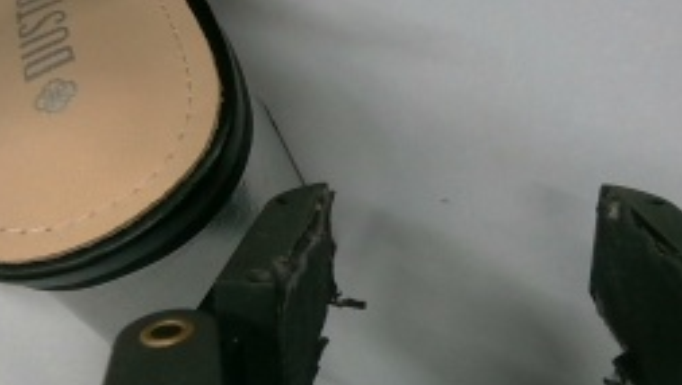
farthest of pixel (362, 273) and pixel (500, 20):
pixel (500, 20)
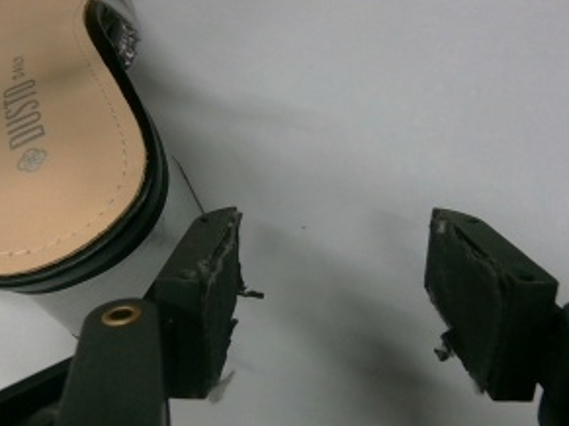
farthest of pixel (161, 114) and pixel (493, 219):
pixel (161, 114)
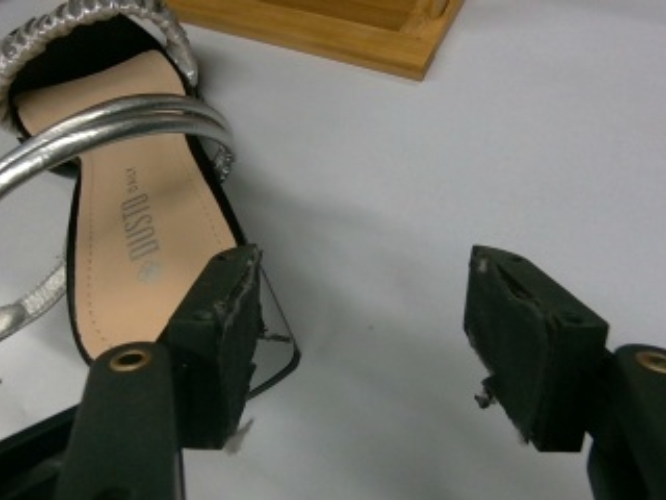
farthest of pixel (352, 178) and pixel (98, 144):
pixel (352, 178)
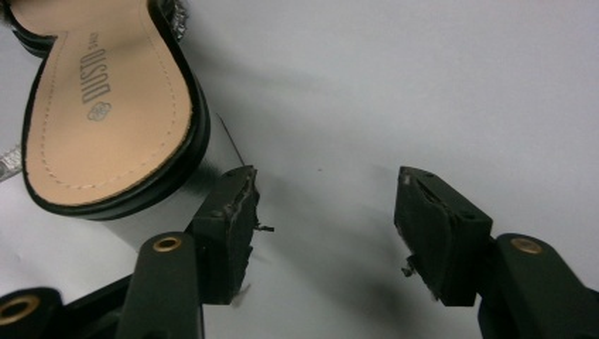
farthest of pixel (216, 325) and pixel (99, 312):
pixel (216, 325)
